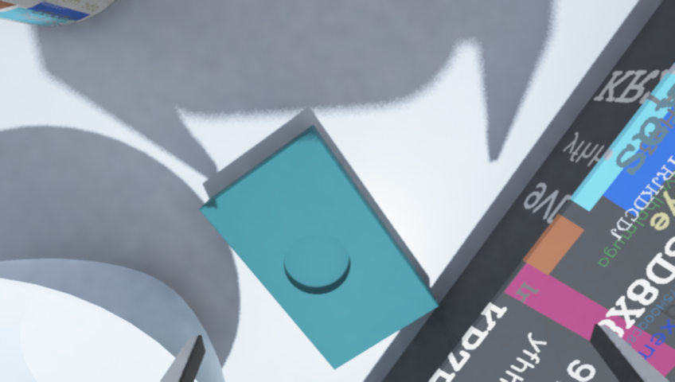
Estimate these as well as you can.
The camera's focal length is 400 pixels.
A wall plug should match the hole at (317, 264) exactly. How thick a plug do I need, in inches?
0.9 in.

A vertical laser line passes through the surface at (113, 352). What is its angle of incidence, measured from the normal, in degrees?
0 deg.

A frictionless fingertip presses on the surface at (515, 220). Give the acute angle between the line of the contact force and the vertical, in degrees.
90 deg.

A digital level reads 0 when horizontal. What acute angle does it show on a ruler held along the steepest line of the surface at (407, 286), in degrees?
0 deg.

